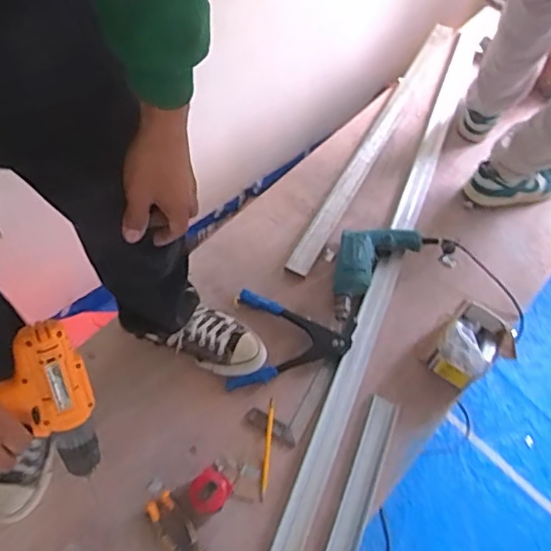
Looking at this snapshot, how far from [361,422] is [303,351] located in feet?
0.56

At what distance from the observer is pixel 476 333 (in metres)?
1.02

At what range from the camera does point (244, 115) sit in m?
2.06

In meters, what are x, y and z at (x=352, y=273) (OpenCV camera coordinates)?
(0.155, -0.004, 1.107)

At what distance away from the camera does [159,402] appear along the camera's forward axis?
1.03m

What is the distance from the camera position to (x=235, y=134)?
6.748ft

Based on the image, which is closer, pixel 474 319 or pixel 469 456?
pixel 474 319

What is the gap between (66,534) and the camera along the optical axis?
0.89m

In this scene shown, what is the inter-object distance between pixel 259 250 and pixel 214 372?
30.5cm

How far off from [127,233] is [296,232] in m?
0.66

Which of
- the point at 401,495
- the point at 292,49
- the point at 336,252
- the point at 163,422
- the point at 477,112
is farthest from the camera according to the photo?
the point at 292,49

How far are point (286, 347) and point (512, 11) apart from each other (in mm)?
778

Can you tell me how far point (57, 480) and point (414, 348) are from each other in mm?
698

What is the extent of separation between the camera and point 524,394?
171.6cm

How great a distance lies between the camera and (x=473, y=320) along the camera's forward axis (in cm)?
103.5

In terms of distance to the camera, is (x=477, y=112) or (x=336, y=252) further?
(x=477, y=112)

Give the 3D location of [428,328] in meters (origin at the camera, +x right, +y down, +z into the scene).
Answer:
(0.309, 0.107, 1.119)

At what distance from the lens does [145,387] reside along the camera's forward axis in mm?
1047

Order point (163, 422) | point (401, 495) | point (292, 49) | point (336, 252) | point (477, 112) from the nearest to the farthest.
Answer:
point (163, 422)
point (336, 252)
point (477, 112)
point (401, 495)
point (292, 49)

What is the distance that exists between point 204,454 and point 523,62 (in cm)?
101.8

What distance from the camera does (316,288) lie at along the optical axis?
112.6 cm

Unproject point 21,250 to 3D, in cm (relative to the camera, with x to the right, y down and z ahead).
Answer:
(-35.9, -3.6, 78.2)

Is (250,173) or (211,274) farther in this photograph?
(250,173)
